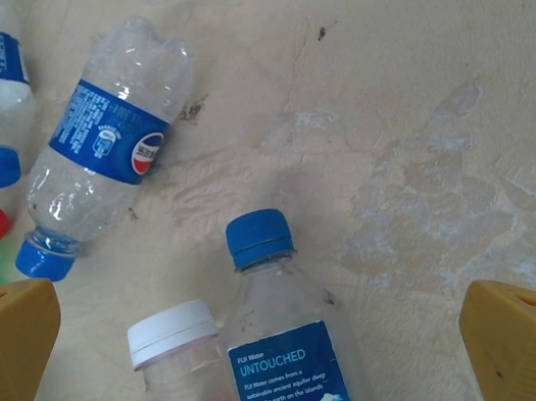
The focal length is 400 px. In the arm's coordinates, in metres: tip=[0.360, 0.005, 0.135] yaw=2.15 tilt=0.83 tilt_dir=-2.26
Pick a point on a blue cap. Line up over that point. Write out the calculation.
Blue cap: at (259, 235)
Spot straight below the gripper: (319, 292)
Gap right in the image ≈ -0.026 m
Gap up in the image ≈ 0.024 m
Image right, in the arm's axes = (cos(yaw), sin(yaw)) = (cos(2.15), sin(2.15)) = (-0.547, 0.837)
Image up, in the arm's axes = (-sin(yaw), cos(yaw)) = (-0.837, -0.547)
Move = gap right * image right + gap up * image up = -0.026 * (-0.547, 0.837) + 0.024 * (-0.837, -0.547) = (-0.006, -0.035) m
Target = tip + move = (0.360, 0.005) + (-0.006, -0.035) = (0.354, -0.030) m
Length of the move = sqrt((-0.006)^2 + (-0.035)^2) = 0.036 m
Lined up before the move (within 0.02 m)? 0.036 >= 0.02, so no
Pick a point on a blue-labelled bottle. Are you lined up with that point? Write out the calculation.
Blue-labelled bottle: at (137, 82)
Spot straight below the gripper: (319, 292)
Gap right in the image ≈ -0.091 m
Gap up in the image ≈ 0.106 m
Image right, in the arm's axes = (cos(yaw), sin(yaw)) = (cos(2.15), sin(2.15)) = (-0.547, 0.837)
Image up, in the arm's axes = (-sin(yaw), cos(yaw)) = (-0.837, -0.547)
Move = gap right * image right + gap up * image up = -0.091 * (-0.547, 0.837) + 0.106 * (-0.837, -0.547) = (-0.039, -0.134) m
Target = tip + move = (0.360, 0.005) + (-0.039, -0.134) = (0.321, -0.129) m
Length of the move = sqrt((-0.039)^2 + (-0.134)^2) = 0.140 m
Lined up (within 0.02 m)? 0.140 >= 0.02, so no
